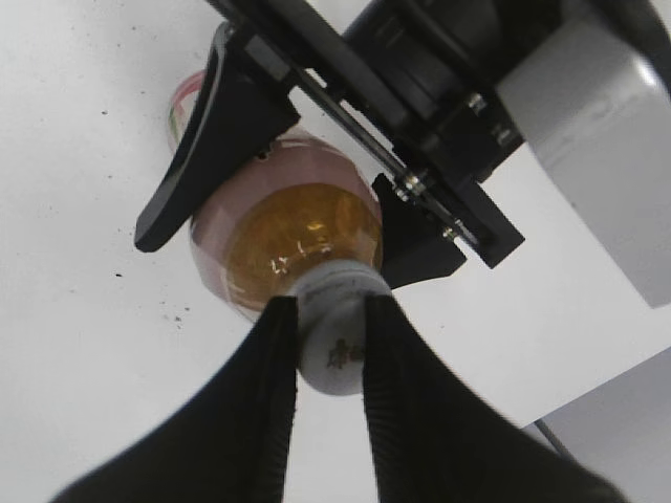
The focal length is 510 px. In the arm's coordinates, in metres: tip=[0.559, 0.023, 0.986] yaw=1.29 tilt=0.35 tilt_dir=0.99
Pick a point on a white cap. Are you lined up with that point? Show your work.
White cap: pixel (333, 347)
Where the gripper would land: (333, 339)
Gap right in the picture ≈ -0.003 m
Gap up in the picture ≈ 0.006 m
Picture right, in the arm's axes = (cos(yaw), sin(yaw)) = (cos(1.29), sin(1.29)) = (0.277, 0.961)
Picture up, in the arm's axes = (-sin(yaw), cos(yaw)) = (-0.961, 0.277)
Move = gap right × picture right + gap up × picture up = -0.003 × (0.277, 0.961) + 0.006 × (-0.961, 0.277) = (-0.007, -0.001) m
Target = tip + move = (0.559, 0.023) + (-0.007, -0.001) = (0.552, 0.022) m
Distance to move = √((-0.007)² + (-0.001)²) = 0.007 m
Lined up (within 0.02 m)? 0.007 < 0.02, so yes
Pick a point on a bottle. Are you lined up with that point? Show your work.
Bottle: pixel (284, 224)
Where the gripper would land: (333, 339)
Gap right in the picture ≈ -0.005 m
Gap up in the picture ≈ 0.019 m
Picture right, in the arm's axes = (cos(yaw), sin(yaw)) = (cos(1.29), sin(1.29)) = (0.277, 0.961)
Picture up, in the arm's axes = (-sin(yaw), cos(yaw)) = (-0.961, 0.277)
Move = gap right × picture right + gap up × picture up = -0.005 × (0.277, 0.961) + 0.019 × (-0.961, 0.277) = (-0.020, 0.000) m
Target = tip + move = (0.559, 0.023) + (-0.020, 0.000) = (0.539, 0.023) m
Distance to move = √((-0.020)² + 0.000²) = 0.02000 m
Lined up (within 0.02 m)? 0.02000 ≥ 0.02, so no
